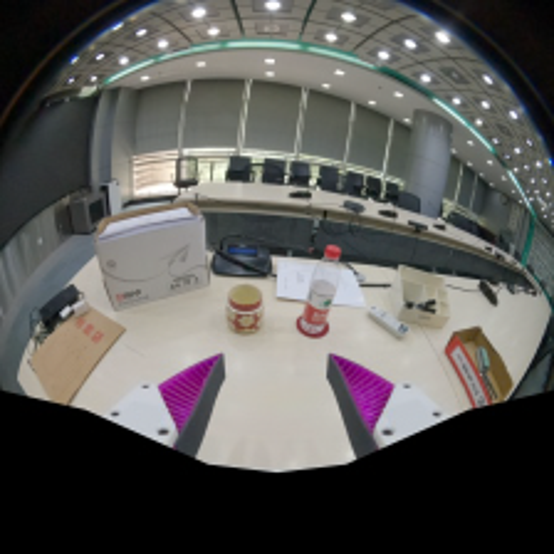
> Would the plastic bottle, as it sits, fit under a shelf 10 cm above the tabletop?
no
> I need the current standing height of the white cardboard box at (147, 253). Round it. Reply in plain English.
It's 23 cm tall.
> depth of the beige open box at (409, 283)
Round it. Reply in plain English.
Depth: 63 cm.
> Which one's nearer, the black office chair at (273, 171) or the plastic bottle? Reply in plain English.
It looks like the plastic bottle is nearer.
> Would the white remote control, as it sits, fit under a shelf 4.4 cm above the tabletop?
yes
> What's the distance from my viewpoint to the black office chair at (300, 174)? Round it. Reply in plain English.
It's about 464 cm away.
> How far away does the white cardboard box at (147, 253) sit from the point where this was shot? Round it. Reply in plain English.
47 cm.
